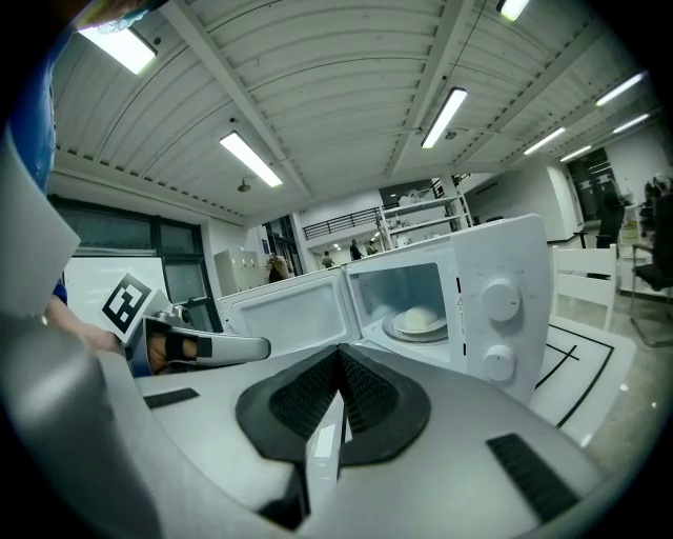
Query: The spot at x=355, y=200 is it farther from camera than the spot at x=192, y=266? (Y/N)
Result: Y.
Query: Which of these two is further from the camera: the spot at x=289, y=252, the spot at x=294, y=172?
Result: The spot at x=289, y=252.
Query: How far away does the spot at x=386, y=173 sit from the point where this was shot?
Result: 3.37m.
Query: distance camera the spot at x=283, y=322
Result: 0.40m.
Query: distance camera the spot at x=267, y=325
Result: 0.38m.
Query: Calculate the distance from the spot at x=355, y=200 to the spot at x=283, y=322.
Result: 4.26m.
